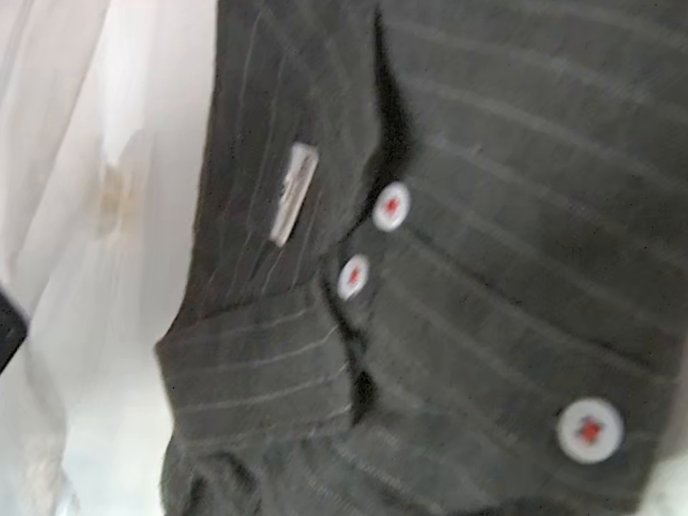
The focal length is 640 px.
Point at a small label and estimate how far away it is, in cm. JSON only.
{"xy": [303, 157], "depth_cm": 22.0}
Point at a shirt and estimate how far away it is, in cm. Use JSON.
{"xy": [506, 46], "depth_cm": 16.2}
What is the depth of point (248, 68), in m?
0.23
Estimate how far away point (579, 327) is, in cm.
14.6
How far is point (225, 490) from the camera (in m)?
0.23
